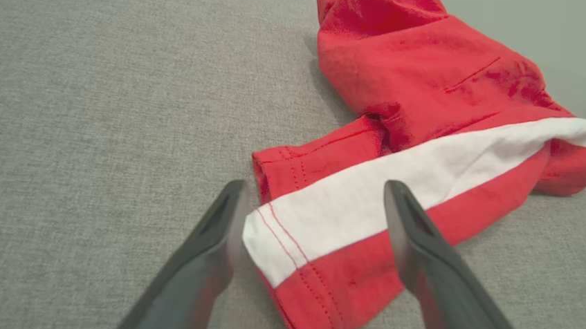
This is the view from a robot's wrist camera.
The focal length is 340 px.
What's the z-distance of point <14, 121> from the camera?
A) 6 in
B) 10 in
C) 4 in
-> A) 6 in
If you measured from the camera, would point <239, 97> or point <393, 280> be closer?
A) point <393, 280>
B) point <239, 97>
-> A) point <393, 280>
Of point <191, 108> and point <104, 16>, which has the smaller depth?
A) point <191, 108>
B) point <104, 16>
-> A) point <191, 108>
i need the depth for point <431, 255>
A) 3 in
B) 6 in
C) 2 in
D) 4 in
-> A) 3 in
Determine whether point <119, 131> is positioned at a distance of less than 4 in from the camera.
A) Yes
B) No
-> B) No
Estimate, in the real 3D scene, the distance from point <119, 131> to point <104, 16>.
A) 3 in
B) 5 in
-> B) 5 in
